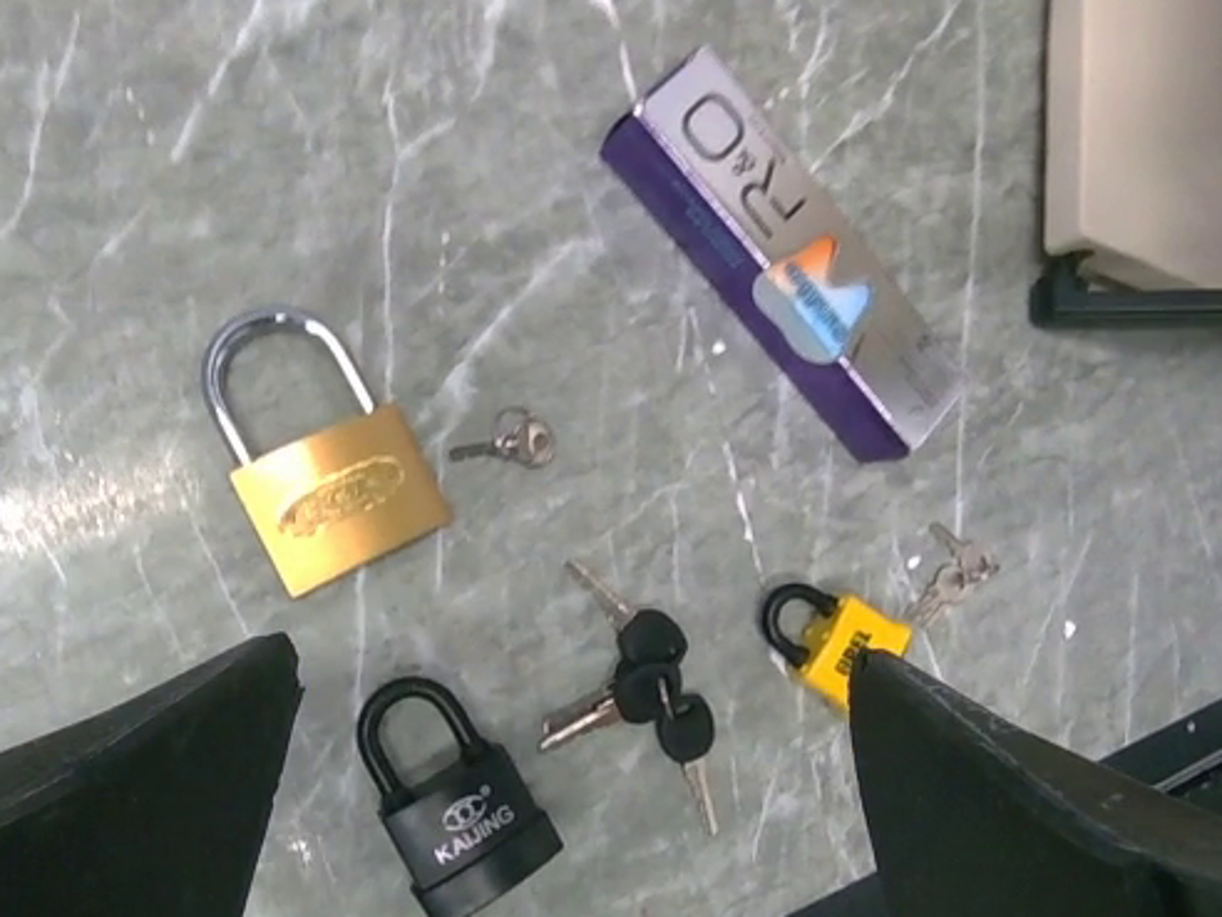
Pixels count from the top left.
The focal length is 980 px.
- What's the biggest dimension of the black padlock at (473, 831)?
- 8.8 cm
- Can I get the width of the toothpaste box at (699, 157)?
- 5.9 cm
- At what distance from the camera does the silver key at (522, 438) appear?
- 39.6 cm
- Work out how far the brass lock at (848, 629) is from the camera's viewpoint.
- 42.4 cm
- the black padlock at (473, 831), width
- 5.1 cm
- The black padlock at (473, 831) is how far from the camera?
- 35.8 cm
